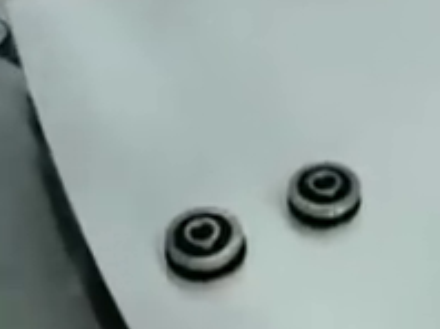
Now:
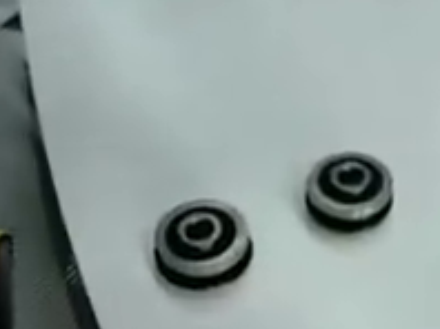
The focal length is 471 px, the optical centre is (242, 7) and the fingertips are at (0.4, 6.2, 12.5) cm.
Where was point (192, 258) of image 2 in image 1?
[196, 256]
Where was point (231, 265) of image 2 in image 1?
[229, 260]
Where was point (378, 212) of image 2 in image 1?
[349, 210]
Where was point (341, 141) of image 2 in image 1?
[313, 148]
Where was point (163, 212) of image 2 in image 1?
[170, 218]
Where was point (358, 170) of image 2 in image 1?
[331, 176]
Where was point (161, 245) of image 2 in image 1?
[170, 246]
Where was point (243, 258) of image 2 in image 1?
[238, 254]
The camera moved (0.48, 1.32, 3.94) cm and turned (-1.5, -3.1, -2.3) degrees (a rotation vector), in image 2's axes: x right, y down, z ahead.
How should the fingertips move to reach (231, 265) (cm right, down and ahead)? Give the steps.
Match in image 1: (229, 260)
Lens distortion: too large to triangulate
Depth ≈ 17.3 cm
Right of the camera ≈ -0.4 cm
Down from the camera ≈ 10.6 cm
From the fingertips = (right, down, depth) − fingertips = (-0.4, 10.6, 17.3) − (0.4, 6.2, 12.5) = (-0.8, 4.4, 4.8) cm
Between the fingers? no
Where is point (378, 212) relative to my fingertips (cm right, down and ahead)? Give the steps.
Match in image 1: (349, 210)
Lens distortion: too large to triangulate
Depth ≈ 19.3 cm
Right of the camera ≈ 6.2 cm
Down from the camera ≈ 9.3 cm
From the fingertips = (right, down, depth) − fingertips = (6.2, 9.3, 19.3) − (0.4, 6.2, 12.5) = (5.8, 3.1, 6.8) cm
Between the fingers? no
